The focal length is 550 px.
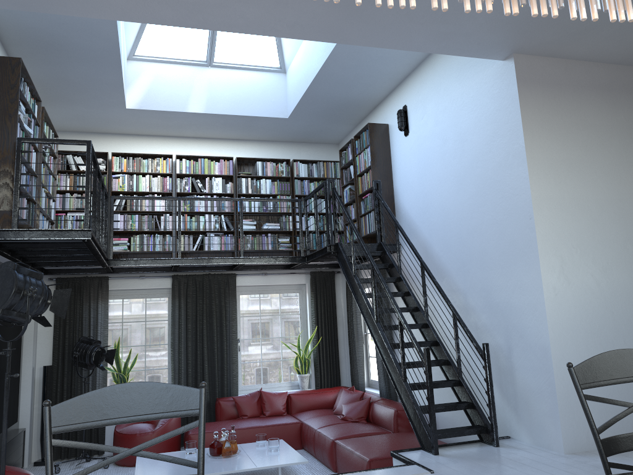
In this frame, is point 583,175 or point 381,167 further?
point 381,167

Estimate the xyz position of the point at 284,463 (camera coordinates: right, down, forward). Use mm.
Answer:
(-323, 2465, 5447)

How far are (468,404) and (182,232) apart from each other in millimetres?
4823

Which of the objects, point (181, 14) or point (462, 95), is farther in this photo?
point (462, 95)

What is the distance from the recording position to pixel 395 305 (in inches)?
200

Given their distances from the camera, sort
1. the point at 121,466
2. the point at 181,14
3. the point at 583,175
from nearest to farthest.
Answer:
the point at 181,14 < the point at 583,175 < the point at 121,466

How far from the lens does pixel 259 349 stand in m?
8.37

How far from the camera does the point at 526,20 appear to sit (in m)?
4.27

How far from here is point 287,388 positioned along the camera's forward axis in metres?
8.36

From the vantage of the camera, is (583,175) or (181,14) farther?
(583,175)

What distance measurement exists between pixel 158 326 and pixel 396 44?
549 centimetres

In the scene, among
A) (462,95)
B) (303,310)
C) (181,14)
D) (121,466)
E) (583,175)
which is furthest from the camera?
(303,310)

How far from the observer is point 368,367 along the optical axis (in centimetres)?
822

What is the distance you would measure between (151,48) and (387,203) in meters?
3.81

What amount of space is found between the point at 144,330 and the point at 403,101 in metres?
4.86

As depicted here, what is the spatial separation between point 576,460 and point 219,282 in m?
5.38

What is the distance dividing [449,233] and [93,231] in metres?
3.65

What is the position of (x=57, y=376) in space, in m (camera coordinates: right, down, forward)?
(-3.43, 2.13, 7.27)

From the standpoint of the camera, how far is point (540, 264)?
14.6 feet

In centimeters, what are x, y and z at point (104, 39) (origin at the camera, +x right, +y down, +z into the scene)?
(-215, -179, 556)

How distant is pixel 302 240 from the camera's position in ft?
25.5

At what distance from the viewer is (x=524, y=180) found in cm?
465

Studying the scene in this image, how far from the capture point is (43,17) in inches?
201
